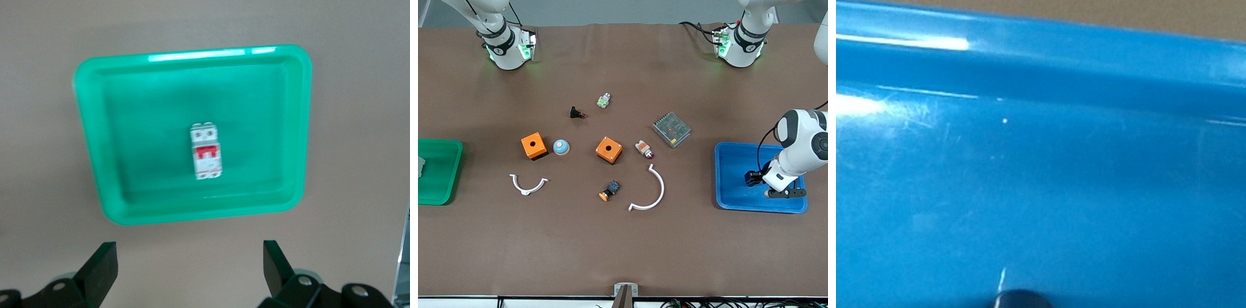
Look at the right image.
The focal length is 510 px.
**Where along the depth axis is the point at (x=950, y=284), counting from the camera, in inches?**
7.6

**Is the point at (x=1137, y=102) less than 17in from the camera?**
Yep

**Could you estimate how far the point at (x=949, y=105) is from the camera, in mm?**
188

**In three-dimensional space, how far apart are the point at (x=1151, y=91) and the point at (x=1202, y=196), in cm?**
5.0

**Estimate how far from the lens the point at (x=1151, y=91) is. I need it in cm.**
16.9

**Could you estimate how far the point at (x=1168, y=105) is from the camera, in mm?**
182

